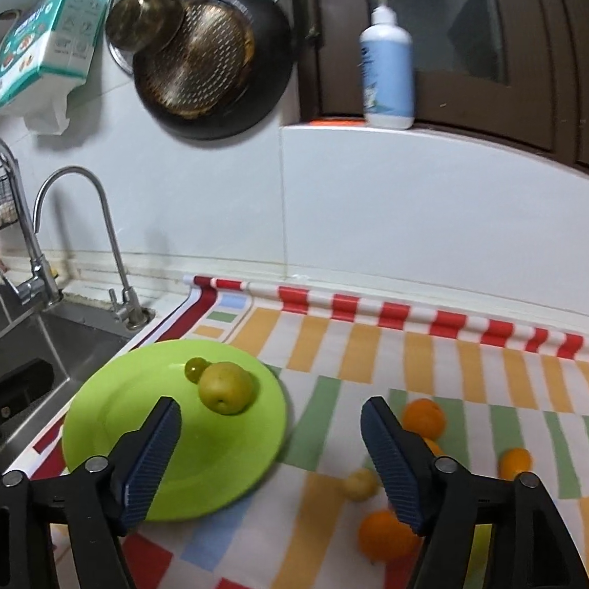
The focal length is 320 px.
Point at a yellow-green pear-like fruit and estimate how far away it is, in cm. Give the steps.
Pixel: (227, 388)
Edge pixels: (201, 372), (250, 405)
Size in pixels = √((250 - 201)² + (405 - 372)²) = 59 px
Physical size ≈ 5.4 cm
Distance from the camera = focal length × physical size / size in pixels = 320 × 5.4 / 59 = 29.3 cm
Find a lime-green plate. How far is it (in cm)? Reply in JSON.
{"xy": [104, 415], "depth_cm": 28.0}
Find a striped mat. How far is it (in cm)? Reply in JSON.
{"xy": [420, 357], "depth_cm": 34.4}
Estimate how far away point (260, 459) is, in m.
0.233
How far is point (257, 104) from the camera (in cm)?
30.2
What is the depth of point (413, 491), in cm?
6.8
